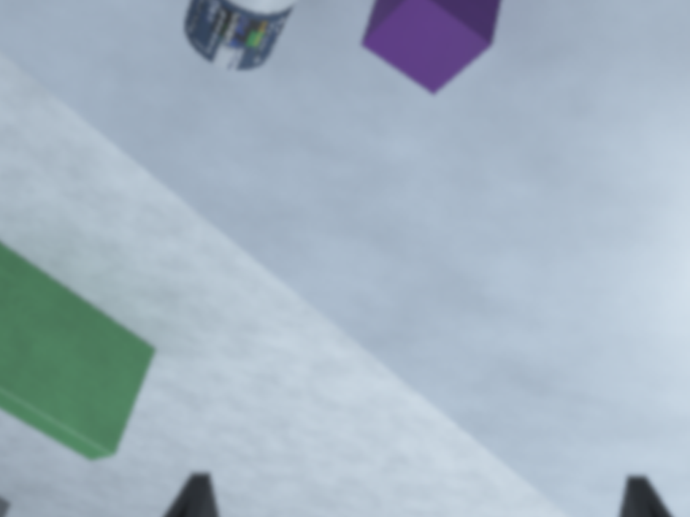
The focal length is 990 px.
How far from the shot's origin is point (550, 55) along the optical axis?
1.172 ft

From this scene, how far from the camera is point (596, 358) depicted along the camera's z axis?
0.508 metres

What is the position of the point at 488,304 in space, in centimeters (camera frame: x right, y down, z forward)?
(7.2, 2.3, 49.1)

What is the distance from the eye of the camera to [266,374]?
192.9cm

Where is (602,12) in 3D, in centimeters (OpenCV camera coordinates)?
(8.8, -8.4, 33.7)

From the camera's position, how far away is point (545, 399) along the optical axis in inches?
21.74

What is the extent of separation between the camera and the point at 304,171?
44.1 cm

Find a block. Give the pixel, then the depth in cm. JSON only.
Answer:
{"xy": [434, 14], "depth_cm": 31.5}

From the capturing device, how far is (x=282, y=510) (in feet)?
8.192

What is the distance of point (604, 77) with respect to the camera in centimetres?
35.9

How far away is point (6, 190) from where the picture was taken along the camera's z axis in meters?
1.619
